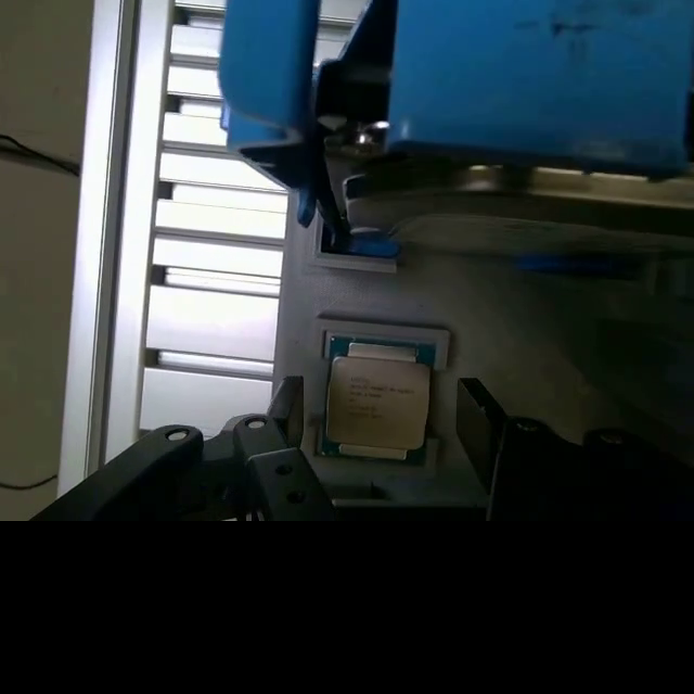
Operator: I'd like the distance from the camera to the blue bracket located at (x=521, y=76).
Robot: 3.5 centimeters
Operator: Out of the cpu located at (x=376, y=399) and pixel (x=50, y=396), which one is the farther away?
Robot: Pixel (x=50, y=396)
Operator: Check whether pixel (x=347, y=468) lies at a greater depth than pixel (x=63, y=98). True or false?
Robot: False
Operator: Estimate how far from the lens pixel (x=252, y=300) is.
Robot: 19.6 centimeters
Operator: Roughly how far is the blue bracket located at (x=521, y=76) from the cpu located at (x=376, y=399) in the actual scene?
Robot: 15.8 centimeters
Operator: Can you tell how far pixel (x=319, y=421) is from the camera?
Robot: 18.4 centimeters
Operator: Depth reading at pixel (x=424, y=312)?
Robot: 18.9 centimeters
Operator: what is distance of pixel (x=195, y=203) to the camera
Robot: 19.6 centimeters
